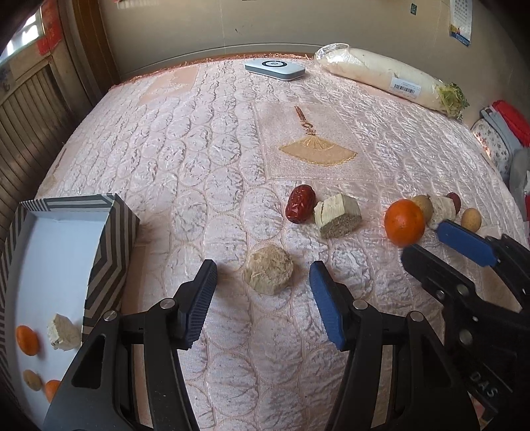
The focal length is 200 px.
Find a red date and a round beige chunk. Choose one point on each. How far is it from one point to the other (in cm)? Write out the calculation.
Red date: at (300, 208), depth ~ 13.3 cm
Round beige chunk: at (269, 273), depth ~ 10.9 cm
Offset in the image plane ~ 4.2 cm
Depth offset = 13.3 - 10.9 = 2.4 cm
Distance = sqrt(offset in the image plane**2 + depth offset**2) = sqrt(4.2**2 + 2.4**2) = 4.8 cm
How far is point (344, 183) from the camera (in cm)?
16.1
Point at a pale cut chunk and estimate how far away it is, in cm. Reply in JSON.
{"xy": [337, 215], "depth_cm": 11.6}
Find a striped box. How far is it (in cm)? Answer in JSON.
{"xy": [114, 232], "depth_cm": 10.7}
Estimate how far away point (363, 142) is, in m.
0.190
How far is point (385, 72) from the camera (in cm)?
22.9
